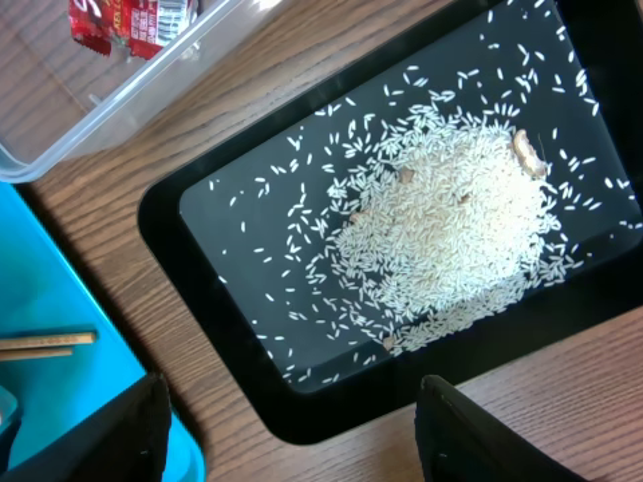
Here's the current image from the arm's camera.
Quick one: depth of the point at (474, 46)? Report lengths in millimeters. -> 252 mm
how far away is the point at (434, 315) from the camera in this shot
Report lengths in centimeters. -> 29.3 cm
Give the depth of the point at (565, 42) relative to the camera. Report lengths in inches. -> 9.9 in
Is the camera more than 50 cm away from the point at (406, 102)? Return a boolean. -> false
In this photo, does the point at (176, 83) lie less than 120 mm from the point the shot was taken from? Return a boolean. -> false
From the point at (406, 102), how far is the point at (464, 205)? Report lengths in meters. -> 0.071 m
